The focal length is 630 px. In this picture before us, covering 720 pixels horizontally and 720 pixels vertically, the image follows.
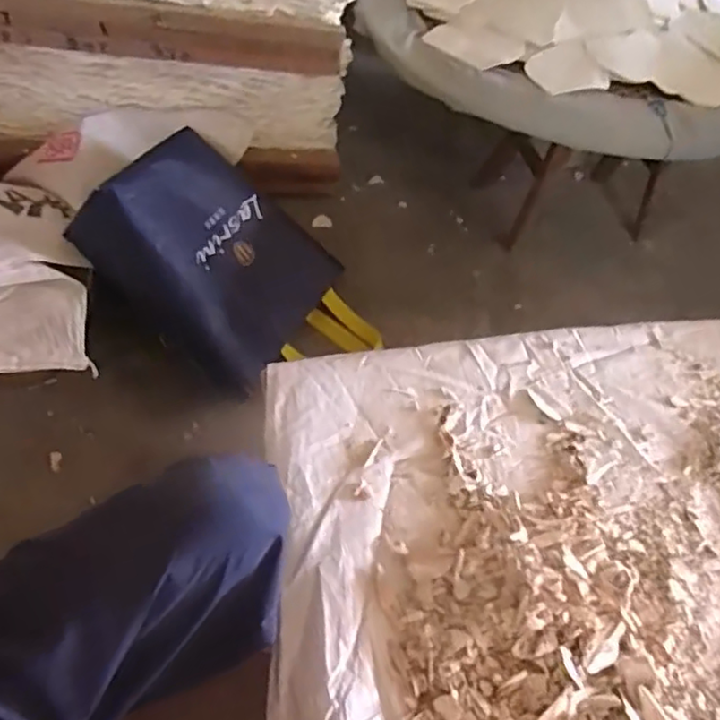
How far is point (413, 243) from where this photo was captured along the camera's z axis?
1.225 meters

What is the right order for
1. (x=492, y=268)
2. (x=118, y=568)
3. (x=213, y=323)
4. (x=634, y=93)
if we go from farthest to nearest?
(x=492, y=268), (x=634, y=93), (x=213, y=323), (x=118, y=568)

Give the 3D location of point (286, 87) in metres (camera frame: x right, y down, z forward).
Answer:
(-0.130, -0.480, 1.110)

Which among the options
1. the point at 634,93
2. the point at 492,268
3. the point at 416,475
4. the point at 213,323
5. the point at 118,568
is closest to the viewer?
the point at 118,568

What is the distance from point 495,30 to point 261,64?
1.363 ft

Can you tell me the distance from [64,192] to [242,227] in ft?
1.021

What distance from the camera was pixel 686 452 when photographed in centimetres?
65.7

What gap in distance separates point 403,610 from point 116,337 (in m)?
0.613

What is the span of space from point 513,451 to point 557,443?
0.049 meters

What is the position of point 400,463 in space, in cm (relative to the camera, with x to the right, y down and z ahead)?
(3.9, 10.0, 60.8)

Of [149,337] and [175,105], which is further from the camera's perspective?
[175,105]

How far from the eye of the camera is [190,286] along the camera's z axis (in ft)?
2.973

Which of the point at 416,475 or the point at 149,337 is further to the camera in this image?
the point at 149,337

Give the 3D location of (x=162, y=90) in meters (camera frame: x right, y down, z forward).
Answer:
(-0.333, -0.454, 1.064)

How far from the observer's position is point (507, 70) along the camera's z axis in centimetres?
105.5

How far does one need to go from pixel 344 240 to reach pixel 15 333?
0.581 metres

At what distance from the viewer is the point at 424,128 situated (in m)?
1.417

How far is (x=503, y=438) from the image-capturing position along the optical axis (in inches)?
25.19

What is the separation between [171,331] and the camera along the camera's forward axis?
92.5cm

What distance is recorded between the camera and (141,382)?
93.3 cm

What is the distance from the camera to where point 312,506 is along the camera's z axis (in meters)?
0.573

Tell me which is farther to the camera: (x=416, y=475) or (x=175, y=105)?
(x=175, y=105)

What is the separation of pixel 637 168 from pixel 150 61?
1.114 m
